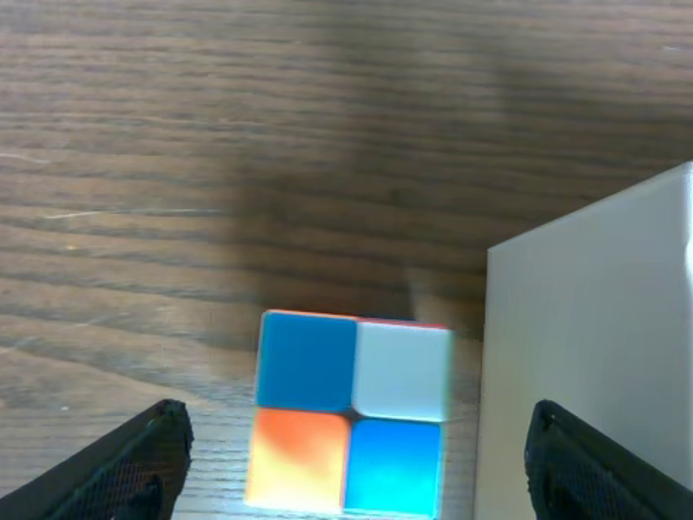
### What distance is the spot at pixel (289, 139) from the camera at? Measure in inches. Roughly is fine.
It's 7 inches away.

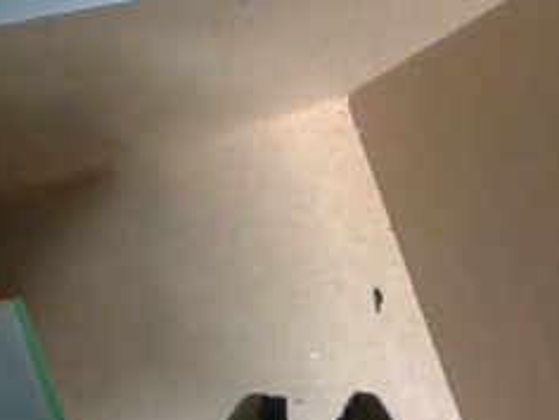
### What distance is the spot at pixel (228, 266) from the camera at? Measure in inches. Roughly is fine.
It's 6 inches away.

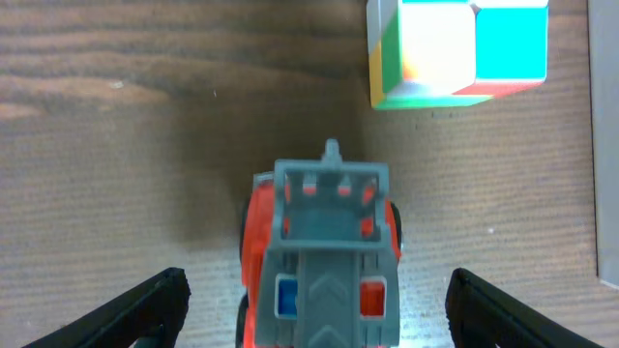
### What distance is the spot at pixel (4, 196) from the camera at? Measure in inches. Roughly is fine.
It's 6 inches away.

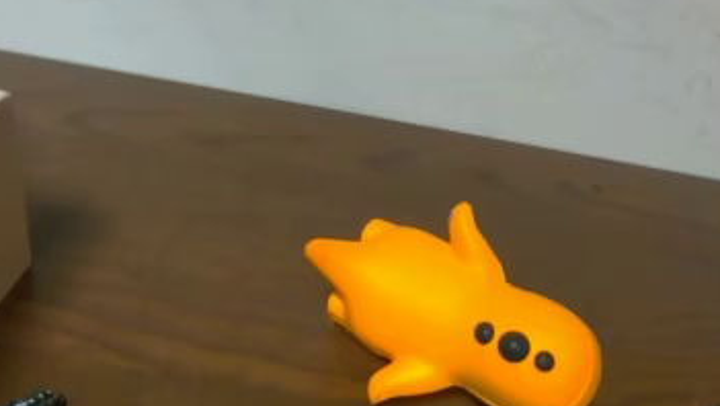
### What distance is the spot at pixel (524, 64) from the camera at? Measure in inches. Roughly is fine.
It's 23 inches away.

